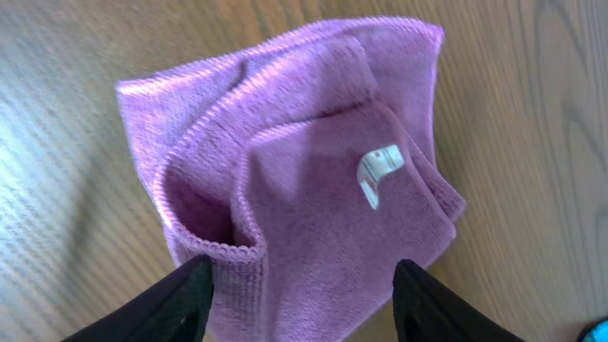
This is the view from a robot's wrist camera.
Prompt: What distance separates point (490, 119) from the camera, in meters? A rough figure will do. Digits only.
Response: 0.23

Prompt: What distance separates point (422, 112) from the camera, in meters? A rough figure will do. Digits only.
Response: 0.20

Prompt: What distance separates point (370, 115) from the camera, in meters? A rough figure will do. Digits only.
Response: 0.17

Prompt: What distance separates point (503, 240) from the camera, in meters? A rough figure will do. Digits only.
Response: 0.26

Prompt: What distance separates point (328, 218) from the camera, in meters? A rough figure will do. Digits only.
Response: 0.17

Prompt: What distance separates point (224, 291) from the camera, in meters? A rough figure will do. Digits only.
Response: 0.11

